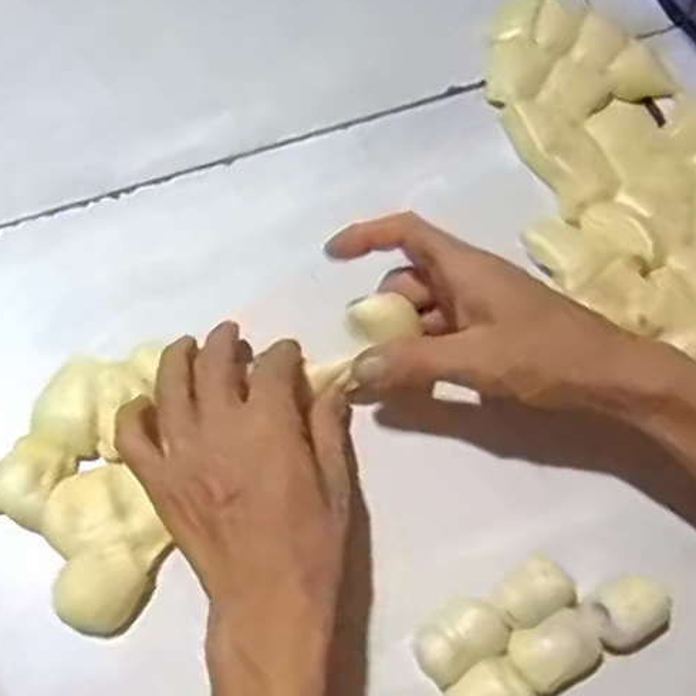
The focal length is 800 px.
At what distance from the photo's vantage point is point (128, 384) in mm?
400

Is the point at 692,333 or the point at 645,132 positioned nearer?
the point at 692,333

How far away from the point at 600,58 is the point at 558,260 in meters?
0.15

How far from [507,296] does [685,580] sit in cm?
18.2

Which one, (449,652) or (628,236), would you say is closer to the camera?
(449,652)

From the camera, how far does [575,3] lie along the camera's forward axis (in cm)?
55.1

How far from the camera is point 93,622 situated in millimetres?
361

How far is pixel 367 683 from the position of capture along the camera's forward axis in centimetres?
38.8

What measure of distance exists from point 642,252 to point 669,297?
0.103 ft

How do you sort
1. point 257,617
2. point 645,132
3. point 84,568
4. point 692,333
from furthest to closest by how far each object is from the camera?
point 645,132, point 692,333, point 84,568, point 257,617

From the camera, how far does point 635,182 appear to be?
49.7cm

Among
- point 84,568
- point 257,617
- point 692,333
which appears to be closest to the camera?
point 257,617

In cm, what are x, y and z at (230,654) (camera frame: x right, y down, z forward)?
(-4.7, 12.3, 31.5)

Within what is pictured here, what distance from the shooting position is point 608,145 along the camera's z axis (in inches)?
20.11

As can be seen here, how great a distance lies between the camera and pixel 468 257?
1.237 ft

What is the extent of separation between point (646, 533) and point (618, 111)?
268 mm

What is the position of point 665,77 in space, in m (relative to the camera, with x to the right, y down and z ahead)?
(0.202, -0.172, 0.528)

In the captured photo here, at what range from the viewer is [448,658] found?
370 mm

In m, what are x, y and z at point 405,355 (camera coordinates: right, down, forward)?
(0.027, 0.004, 0.383)

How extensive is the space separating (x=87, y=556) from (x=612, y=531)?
0.27 meters

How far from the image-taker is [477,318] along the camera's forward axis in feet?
1.22

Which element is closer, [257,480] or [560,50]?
[257,480]

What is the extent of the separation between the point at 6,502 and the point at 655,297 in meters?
0.36
